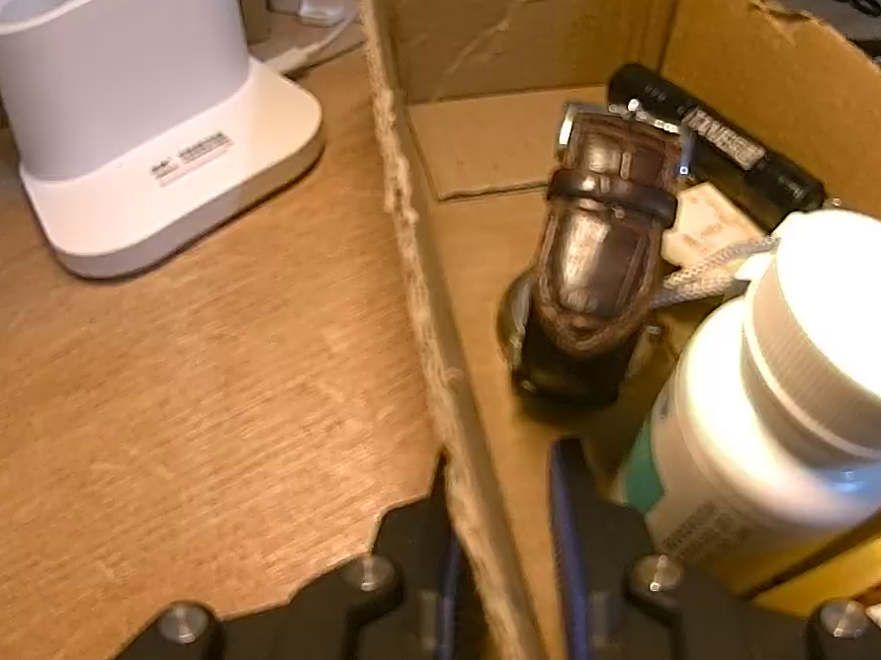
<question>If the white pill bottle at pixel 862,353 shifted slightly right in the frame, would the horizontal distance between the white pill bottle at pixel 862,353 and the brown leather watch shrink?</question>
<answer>No</answer>
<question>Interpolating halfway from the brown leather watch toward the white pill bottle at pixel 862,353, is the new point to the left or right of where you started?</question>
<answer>Right</answer>
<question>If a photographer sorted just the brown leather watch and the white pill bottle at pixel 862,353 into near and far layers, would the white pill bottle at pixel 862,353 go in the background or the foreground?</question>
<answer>The foreground</answer>
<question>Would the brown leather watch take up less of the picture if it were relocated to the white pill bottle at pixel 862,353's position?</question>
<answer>No</answer>
